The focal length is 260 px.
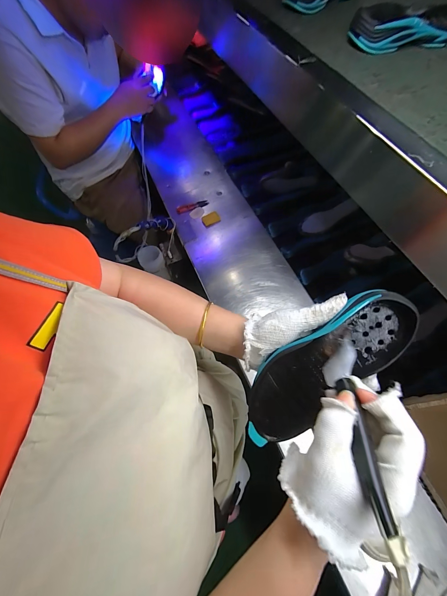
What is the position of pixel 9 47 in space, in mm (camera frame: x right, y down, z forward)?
(-509, -603, 646)

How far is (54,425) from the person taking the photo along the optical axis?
15.9cm

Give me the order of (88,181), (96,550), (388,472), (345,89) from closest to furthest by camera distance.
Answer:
(96,550) < (388,472) < (345,89) < (88,181)

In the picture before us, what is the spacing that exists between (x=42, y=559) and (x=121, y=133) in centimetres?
105.1

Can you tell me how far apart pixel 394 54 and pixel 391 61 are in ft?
0.07

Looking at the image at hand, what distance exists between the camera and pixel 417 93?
0.33 m

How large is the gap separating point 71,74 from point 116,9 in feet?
2.39

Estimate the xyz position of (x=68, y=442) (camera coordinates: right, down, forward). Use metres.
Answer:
(-0.087, 0.082, 0.159)

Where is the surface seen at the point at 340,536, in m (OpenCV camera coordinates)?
(0.080, 0.160, 0.176)

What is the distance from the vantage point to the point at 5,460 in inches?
5.49

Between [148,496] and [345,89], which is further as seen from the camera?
[345,89]

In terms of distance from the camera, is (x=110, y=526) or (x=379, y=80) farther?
(x=379, y=80)

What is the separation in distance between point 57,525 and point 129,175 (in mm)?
1123

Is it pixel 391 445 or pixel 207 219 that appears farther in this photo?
pixel 207 219

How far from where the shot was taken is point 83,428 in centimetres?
16.6

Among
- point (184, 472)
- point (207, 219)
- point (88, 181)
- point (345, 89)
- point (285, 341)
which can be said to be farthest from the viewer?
point (88, 181)

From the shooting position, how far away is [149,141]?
3.397ft

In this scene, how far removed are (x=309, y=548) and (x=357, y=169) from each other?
20.78 inches

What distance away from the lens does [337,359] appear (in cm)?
24.1

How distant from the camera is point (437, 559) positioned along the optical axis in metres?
0.44

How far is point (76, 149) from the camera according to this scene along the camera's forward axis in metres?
0.82

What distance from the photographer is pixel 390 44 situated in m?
0.37

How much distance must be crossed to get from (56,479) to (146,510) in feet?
0.21
